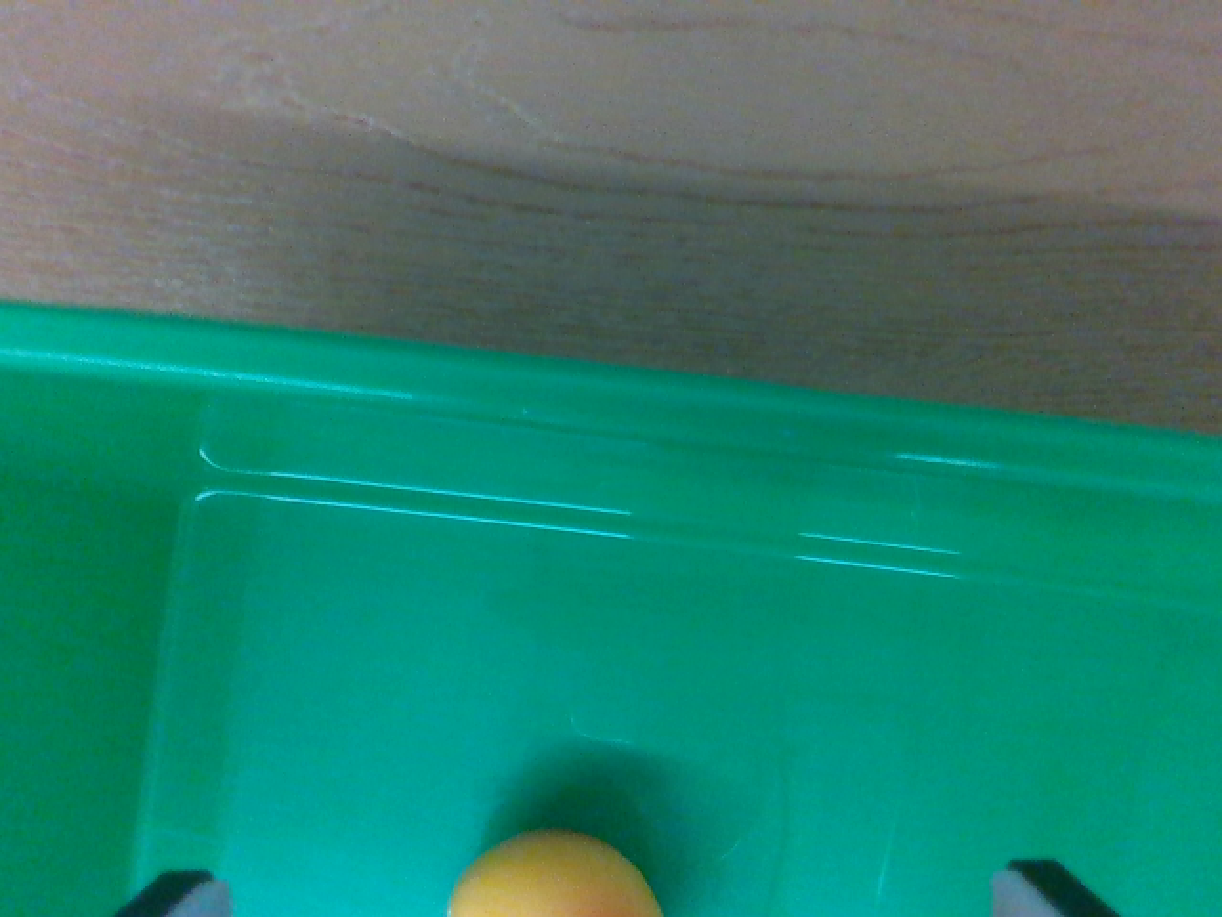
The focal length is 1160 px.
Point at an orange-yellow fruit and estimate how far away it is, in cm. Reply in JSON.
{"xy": [545, 874], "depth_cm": 28.7}
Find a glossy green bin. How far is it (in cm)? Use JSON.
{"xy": [363, 610], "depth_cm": 33.0}
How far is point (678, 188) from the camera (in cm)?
33.6
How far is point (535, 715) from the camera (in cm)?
32.9
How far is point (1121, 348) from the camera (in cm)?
33.3
